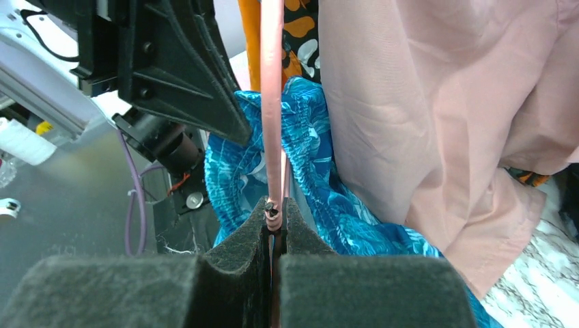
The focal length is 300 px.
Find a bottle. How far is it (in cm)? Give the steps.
Position in the image: (7, 165)
Edge pixels: (8, 160), (8, 184)
Size in pixels = 184 − 160 = 24 px
Actual size ≈ 5.4 cm
Distance from the camera = focal length × actual size ÷ size in pixels = 300 × 5.4 ÷ 24 = 67.5 cm
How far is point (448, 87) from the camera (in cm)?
28.3
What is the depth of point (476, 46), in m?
0.266
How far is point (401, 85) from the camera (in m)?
0.196
